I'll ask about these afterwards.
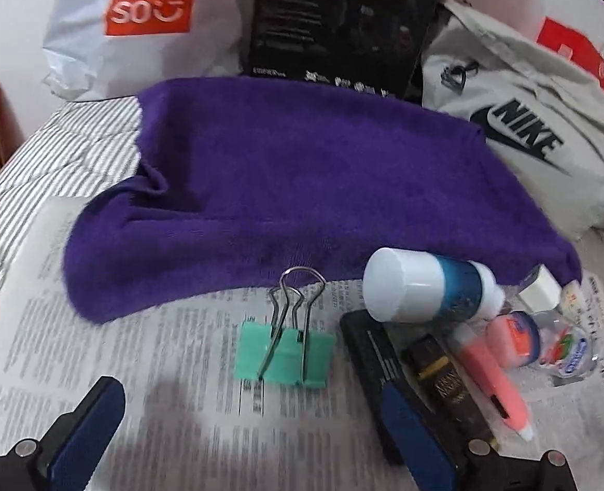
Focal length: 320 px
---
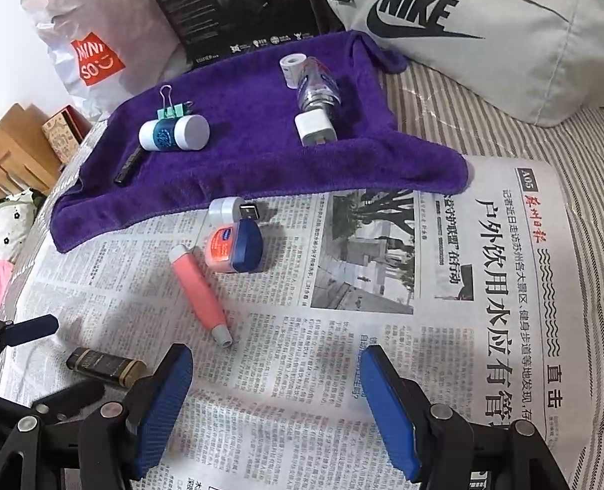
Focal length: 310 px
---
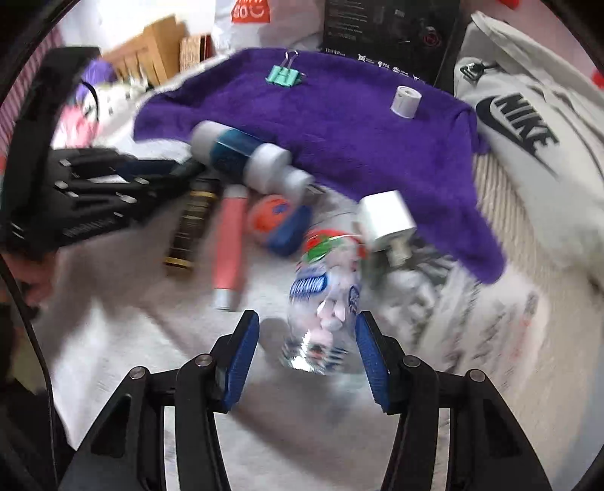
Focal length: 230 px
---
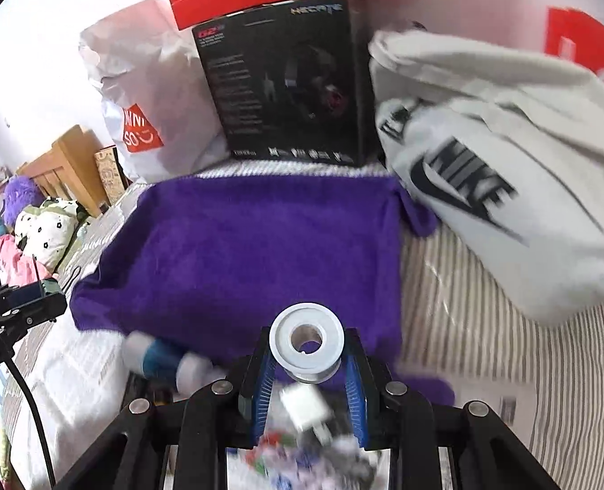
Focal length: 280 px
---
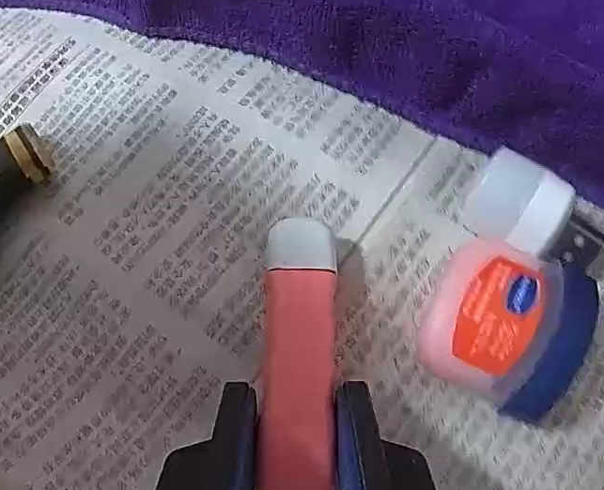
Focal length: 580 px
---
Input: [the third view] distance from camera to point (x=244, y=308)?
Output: Measured from the camera, point (x=244, y=308) is 13.3 cm away.
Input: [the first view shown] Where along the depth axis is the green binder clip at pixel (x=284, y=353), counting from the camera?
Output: The range from the camera to the green binder clip at pixel (x=284, y=353) is 12.9 cm.
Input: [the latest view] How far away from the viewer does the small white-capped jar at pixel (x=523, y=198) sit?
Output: The distance between the lens and the small white-capped jar at pixel (x=523, y=198) is 12.2 cm.
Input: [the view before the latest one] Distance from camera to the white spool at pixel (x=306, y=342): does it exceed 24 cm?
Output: No.
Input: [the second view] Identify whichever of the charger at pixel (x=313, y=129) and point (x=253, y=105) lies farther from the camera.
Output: Comparing the charger at pixel (x=313, y=129) with point (x=253, y=105), the object at greater depth is point (x=253, y=105).
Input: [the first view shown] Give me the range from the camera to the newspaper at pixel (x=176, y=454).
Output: The newspaper at pixel (x=176, y=454) lies at roughly 9.9 cm from the camera.
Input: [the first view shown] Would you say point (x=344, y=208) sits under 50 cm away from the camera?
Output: Yes.
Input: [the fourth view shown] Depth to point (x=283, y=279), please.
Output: Looking through the camera, point (x=283, y=279) is about 25.2 cm away.
